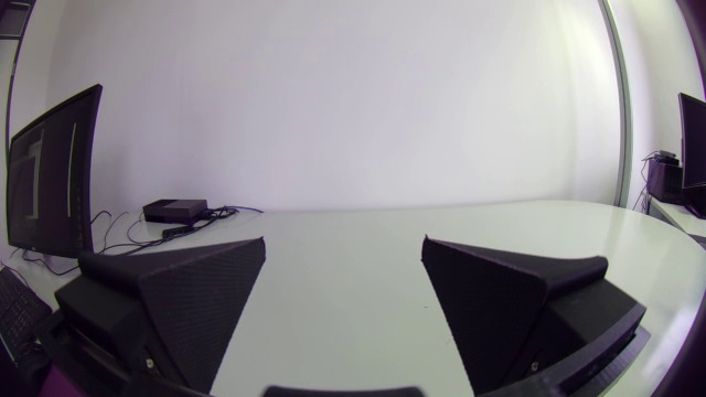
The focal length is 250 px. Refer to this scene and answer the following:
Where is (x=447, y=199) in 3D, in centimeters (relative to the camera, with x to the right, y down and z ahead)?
(35.6, 6.6, 78.8)

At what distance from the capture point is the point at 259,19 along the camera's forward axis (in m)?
0.68

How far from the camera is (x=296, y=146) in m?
0.77

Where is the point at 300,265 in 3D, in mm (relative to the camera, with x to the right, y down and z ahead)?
(-80, 169, 471)

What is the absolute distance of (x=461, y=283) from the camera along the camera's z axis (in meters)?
0.07

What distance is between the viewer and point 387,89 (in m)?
0.72

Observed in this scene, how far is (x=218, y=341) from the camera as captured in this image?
0.208 feet

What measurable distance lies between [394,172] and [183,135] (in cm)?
75.6

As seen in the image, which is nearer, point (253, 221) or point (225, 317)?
point (225, 317)

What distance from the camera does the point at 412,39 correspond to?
2.242 feet

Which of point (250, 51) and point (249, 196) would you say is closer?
point (250, 51)

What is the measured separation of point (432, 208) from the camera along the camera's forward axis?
77.4cm

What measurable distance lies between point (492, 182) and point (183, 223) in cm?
105.0

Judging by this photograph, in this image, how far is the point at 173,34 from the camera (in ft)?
2.27

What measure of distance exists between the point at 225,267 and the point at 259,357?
252 millimetres

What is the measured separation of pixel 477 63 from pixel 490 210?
19.29 inches

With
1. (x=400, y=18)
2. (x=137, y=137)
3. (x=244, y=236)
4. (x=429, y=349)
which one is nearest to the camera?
(x=429, y=349)

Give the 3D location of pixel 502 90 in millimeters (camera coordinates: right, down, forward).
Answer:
(559, -306, 699)

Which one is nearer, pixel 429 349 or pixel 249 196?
pixel 429 349

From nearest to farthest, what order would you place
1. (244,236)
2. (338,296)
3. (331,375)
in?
(331,375)
(338,296)
(244,236)

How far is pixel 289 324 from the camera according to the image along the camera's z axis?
0.30 m

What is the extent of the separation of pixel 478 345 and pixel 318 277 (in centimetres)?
39.5

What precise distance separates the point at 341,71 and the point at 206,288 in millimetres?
750
